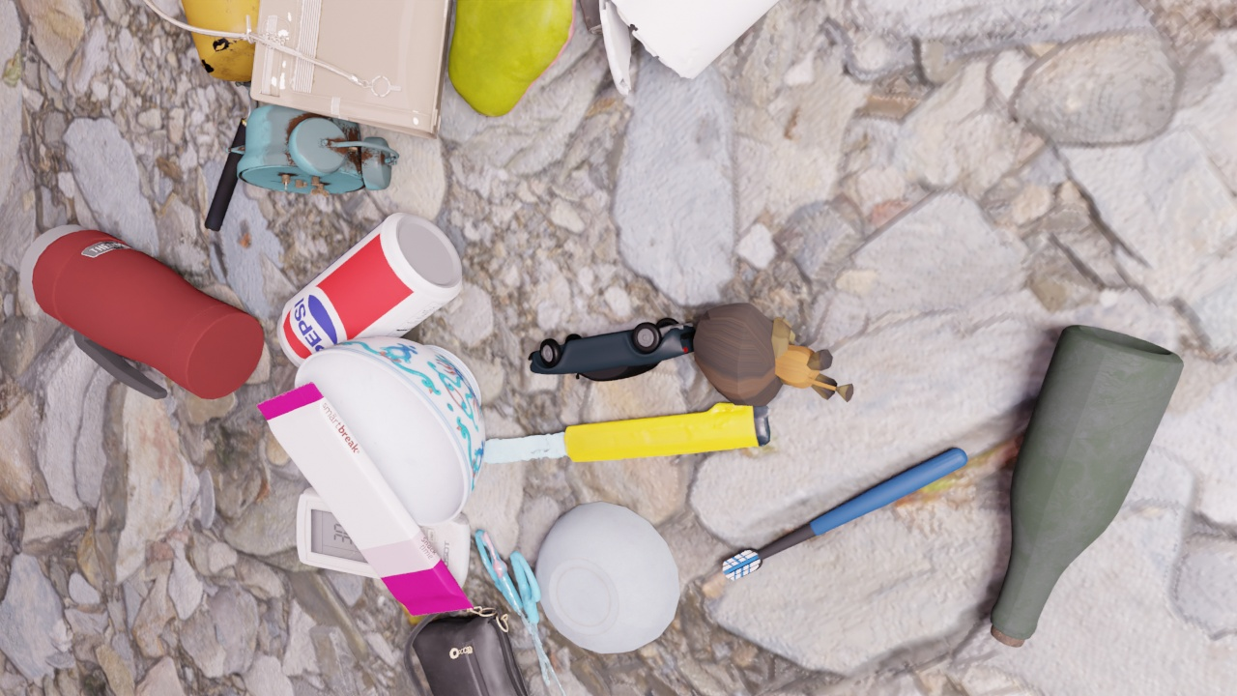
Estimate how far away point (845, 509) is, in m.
0.53
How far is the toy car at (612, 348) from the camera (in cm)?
56.7
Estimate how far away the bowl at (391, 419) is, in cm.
61.7
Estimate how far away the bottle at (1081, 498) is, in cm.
45.9
